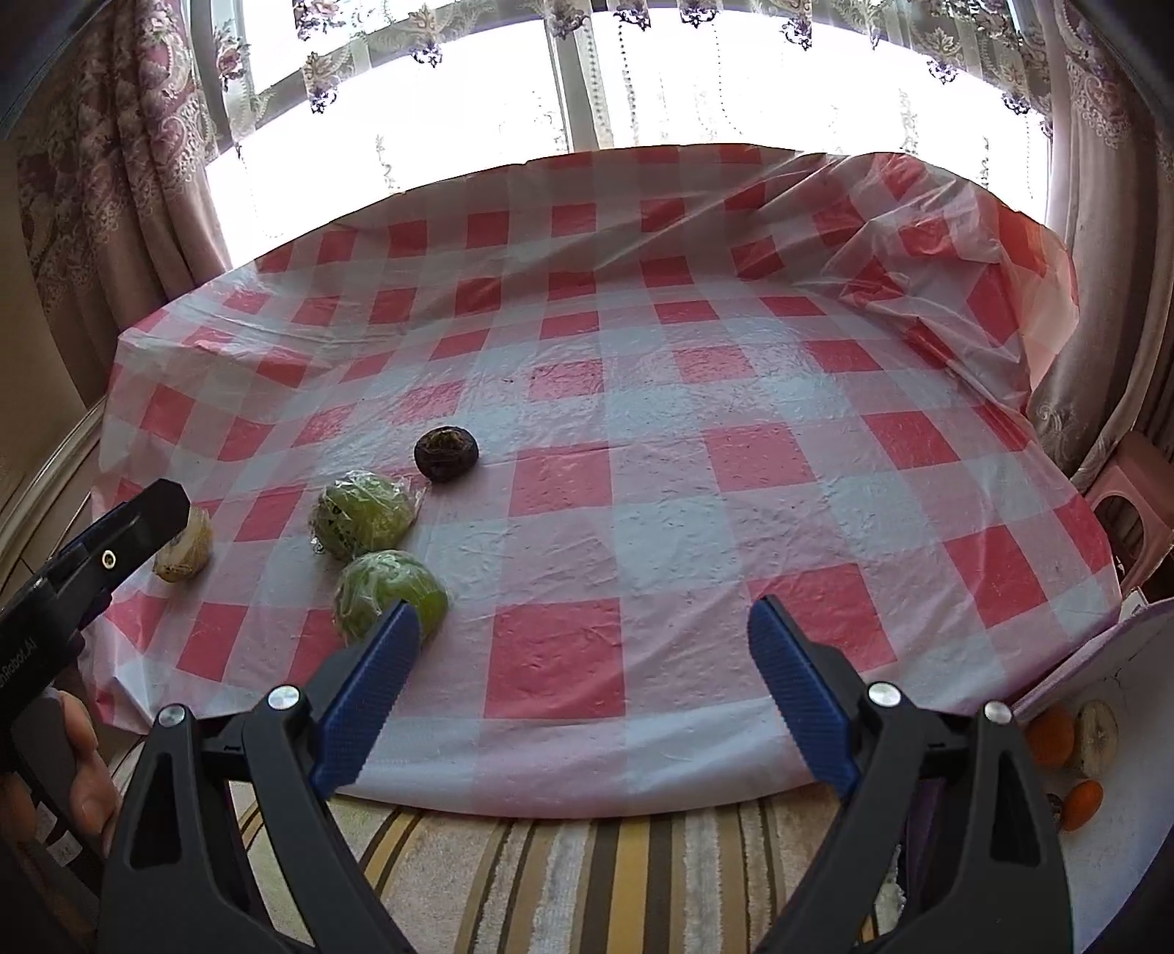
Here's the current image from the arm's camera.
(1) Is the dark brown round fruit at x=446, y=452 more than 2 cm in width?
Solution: yes
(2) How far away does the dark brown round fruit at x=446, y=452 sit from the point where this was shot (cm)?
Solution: 26.7
